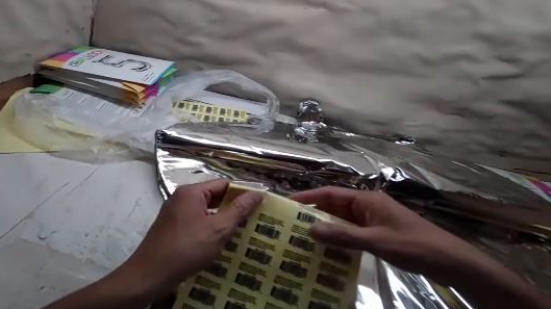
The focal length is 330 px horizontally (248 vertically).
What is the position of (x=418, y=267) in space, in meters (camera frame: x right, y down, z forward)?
(0.106, 0.107, 0.323)

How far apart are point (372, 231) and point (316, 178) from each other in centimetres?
21.7

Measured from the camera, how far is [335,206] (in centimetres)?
37.9

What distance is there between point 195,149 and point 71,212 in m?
0.170

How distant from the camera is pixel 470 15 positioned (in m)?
0.501

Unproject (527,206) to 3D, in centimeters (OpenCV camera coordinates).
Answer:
(38.3, 9.0, 63.5)

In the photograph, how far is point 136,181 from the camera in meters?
0.441

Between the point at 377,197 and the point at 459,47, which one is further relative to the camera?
the point at 459,47

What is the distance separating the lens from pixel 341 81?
2.041ft

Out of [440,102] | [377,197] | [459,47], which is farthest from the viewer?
[440,102]

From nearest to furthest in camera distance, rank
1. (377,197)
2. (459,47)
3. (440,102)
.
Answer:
(377,197) → (459,47) → (440,102)

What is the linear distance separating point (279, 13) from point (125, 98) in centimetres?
33.5

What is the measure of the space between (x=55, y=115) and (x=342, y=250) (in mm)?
436

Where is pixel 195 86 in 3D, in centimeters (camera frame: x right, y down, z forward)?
(-15.1, -16.7, 58.9)

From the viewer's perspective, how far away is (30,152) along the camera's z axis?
1.365 ft

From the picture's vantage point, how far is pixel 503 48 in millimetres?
546

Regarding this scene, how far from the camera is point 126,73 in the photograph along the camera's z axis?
50.6cm

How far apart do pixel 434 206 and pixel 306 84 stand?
1.039ft

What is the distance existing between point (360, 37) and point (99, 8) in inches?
19.99

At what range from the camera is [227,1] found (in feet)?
1.625

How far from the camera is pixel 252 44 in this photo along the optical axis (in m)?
0.567
